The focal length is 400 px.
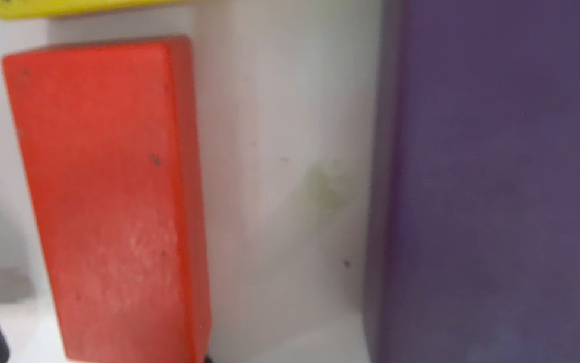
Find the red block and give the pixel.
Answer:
[111,204]

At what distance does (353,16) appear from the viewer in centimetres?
6.5

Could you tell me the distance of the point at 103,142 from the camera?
0.189 ft

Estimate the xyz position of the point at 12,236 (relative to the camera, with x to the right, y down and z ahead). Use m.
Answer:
(-0.065, 0.013, 0.083)

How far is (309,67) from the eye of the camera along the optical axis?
2.68 inches

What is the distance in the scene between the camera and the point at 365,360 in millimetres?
93

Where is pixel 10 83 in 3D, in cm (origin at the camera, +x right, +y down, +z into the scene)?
(-4.4, -1.4, 5.4)

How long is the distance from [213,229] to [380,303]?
32 mm

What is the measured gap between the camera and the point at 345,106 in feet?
0.23

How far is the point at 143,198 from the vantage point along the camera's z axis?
2.41 inches

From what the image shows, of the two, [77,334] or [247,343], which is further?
[247,343]

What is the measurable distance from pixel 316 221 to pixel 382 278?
0.02 m

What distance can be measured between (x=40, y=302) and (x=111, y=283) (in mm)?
40

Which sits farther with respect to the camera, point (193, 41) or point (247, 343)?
point (247, 343)

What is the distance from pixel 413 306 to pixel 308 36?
1.66 inches

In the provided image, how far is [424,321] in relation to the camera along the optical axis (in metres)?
0.07

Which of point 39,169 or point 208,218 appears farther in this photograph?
point 208,218

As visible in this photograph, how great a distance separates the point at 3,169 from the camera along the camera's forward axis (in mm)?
77
